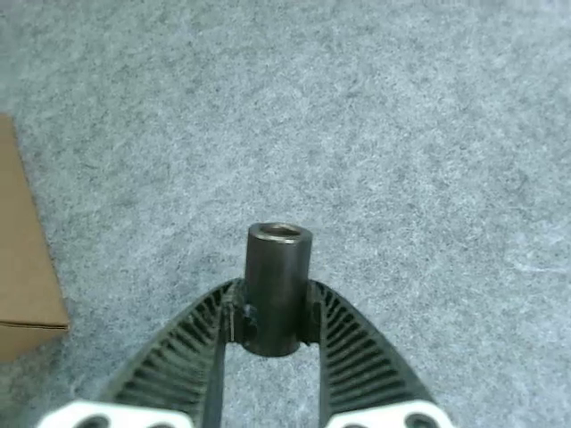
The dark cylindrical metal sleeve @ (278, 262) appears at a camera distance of 4.5 in.
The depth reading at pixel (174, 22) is 10.6 in.
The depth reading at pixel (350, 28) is 9.8 in.
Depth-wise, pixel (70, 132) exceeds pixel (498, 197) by 1.8 in.
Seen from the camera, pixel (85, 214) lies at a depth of 9.2 in.
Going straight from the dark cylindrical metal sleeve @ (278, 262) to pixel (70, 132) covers 8.0 in.
